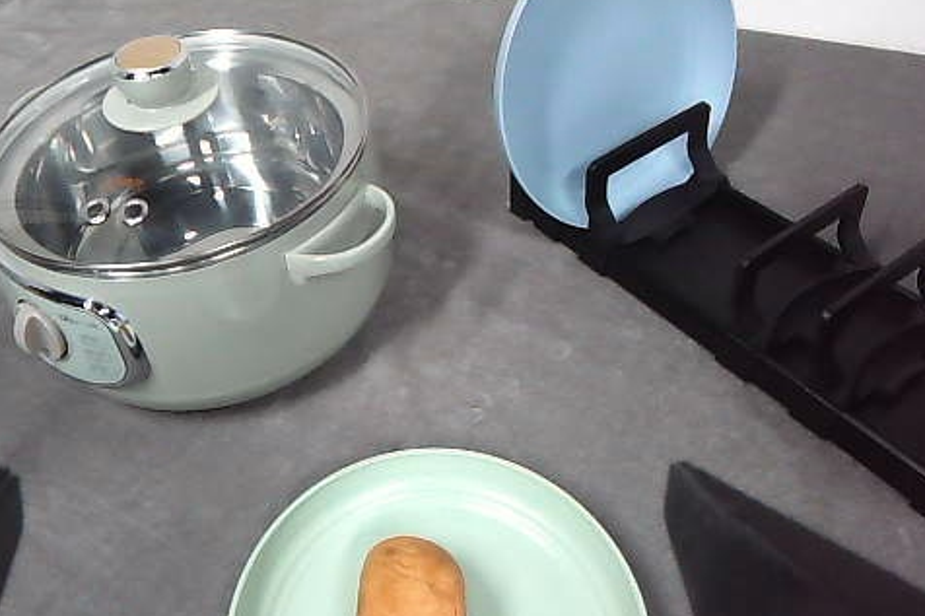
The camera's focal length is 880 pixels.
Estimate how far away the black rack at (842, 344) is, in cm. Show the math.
Real size ≈ 12.5 cm
Edges: (723, 362), (852, 187)
Apparent size = √((852 - 723)² + (362 - 187)²) = 217 px
Depth = focal length · real size / apparent size = 880 · 12.5 / 217 = 50.7 cm
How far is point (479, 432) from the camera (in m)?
0.523
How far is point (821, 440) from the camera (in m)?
0.491
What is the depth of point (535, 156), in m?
0.582
